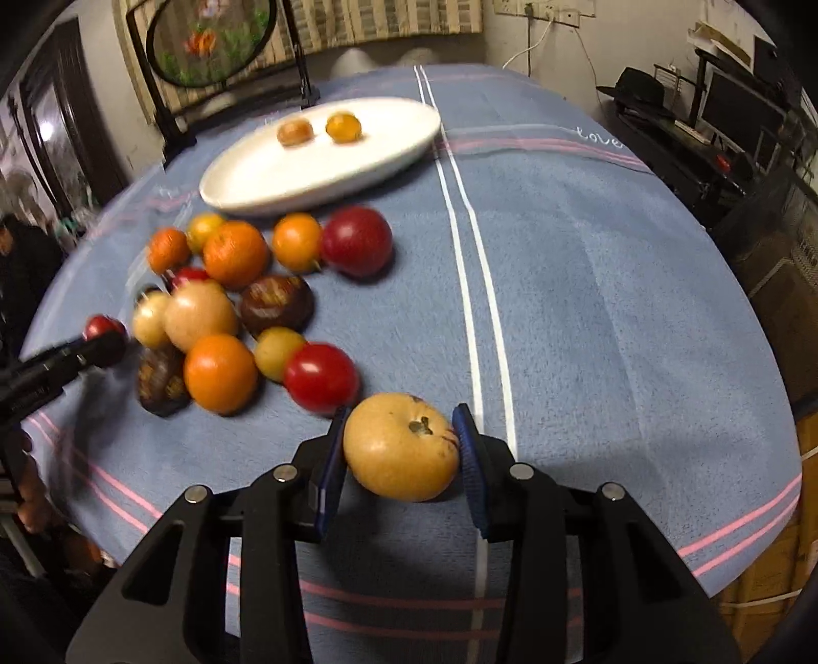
Does the plate at 259,176 need to be pushed right or left to be horizontally centred in the photo?
Answer:
right
In image coordinates, must the plate at 259,176 move up or down to reach the orange fruit at 220,367?
Answer:
down
Given a maximum jaw aperture of 2 cm, is the small red tomato at 322,381 too wide to be grasped between the jaws?
Answer:
yes
Taking the plate at 259,176 as the fixed target, in which direction, right or left, must the tan oval fruit at 402,452 travel within the frame?
Answer:
left
